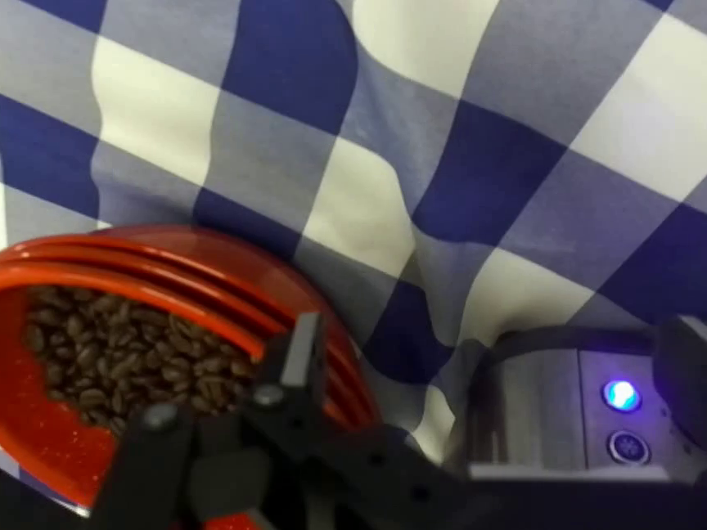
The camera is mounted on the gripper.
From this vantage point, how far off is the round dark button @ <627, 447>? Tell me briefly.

Estimated at 17.2 cm.

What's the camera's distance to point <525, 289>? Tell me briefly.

21.4 cm from the camera.

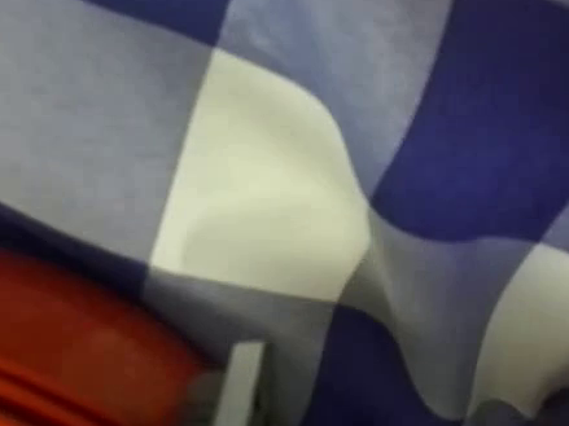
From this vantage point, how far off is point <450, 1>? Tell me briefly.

Estimated at 14.6 cm.

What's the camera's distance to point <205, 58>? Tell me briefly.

16.5 cm from the camera.

